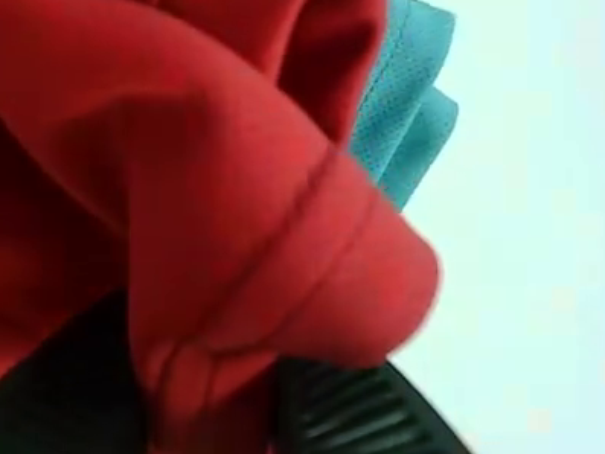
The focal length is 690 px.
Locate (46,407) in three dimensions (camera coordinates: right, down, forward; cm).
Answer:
(-3.5, 2.4, 9.2)

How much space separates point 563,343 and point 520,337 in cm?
2.2

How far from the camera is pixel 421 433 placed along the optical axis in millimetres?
92

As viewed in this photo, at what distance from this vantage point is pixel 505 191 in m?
0.26

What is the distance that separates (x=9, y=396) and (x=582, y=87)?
0.779 ft

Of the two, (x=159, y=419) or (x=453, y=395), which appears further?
(x=453, y=395)

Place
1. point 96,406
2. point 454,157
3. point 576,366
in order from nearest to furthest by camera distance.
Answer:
point 96,406, point 454,157, point 576,366

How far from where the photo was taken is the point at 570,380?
0.29 meters

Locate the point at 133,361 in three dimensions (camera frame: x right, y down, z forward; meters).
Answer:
(-0.026, 0.021, 0.106)

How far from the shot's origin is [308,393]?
0.10 m

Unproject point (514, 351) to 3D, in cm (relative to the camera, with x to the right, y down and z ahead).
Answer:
(8.0, 4.7, 27.1)

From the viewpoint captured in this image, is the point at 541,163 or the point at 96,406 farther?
the point at 541,163

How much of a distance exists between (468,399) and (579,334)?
5.6 cm

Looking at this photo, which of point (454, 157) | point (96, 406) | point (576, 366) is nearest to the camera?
point (96, 406)

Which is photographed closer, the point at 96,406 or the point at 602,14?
the point at 96,406

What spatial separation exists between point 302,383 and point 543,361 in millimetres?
201

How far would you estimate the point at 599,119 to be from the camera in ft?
0.89

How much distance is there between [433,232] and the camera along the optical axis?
0.807ft

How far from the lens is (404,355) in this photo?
24.8 cm

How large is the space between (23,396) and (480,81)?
196 millimetres

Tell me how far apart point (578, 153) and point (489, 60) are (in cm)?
5.5

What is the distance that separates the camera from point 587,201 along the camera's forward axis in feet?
0.91

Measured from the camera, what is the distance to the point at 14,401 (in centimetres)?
9.3
